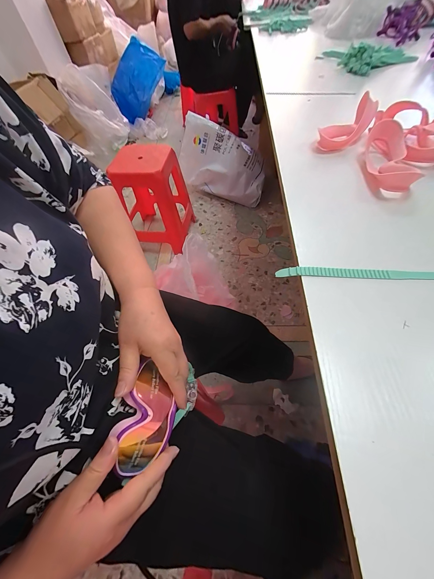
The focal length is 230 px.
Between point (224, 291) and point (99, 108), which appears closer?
point (224, 291)

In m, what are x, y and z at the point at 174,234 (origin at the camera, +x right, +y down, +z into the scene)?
(-0.246, -0.313, 1.295)

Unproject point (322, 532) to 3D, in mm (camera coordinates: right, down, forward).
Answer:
(132, 303, 283)

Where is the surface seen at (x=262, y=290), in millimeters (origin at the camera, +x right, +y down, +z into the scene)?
(232, 7, 1153)

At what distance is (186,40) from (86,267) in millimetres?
1611

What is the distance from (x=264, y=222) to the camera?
1.461 metres

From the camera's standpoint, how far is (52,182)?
0.719ft

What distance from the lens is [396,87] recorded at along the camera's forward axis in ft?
2.511

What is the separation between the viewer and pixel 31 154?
0.202 metres

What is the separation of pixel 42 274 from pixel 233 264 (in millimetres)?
1139

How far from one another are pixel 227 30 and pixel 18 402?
6.552 feet

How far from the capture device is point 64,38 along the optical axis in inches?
68.53

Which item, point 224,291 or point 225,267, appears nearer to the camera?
point 224,291

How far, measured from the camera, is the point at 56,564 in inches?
7.40

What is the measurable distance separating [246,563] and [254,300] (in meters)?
0.915

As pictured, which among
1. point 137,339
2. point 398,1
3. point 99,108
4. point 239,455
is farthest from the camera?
point 99,108

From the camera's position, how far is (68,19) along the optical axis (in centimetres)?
169.0

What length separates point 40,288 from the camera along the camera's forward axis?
18.3cm

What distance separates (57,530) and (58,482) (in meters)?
0.036

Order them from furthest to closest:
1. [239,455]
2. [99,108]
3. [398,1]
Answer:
[99,108], [398,1], [239,455]

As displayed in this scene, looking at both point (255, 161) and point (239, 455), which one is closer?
point (239, 455)

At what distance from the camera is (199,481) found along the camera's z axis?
333 mm

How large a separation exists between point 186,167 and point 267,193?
587mm
